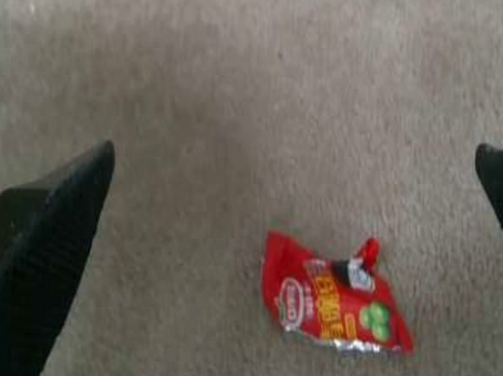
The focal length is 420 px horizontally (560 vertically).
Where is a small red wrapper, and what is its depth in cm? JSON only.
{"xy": [333, 307], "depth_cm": 21.3}
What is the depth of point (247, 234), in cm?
24.3
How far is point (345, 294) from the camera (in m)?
0.212
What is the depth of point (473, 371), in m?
0.206
